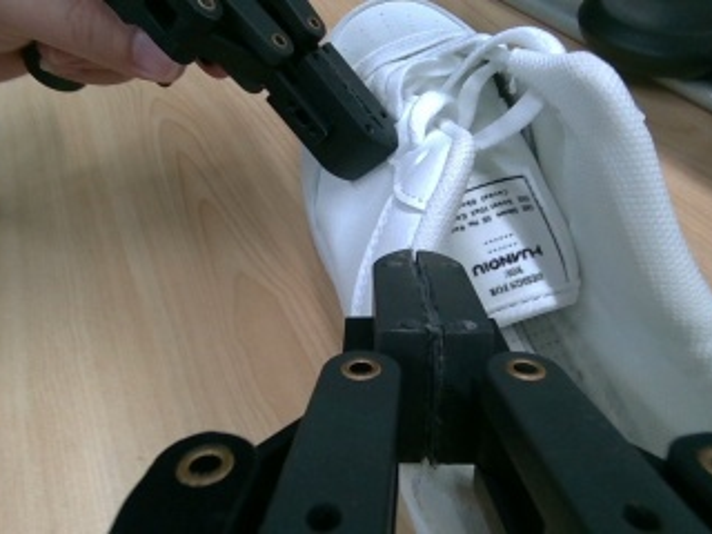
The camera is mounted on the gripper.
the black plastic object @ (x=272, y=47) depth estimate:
14 centimeters
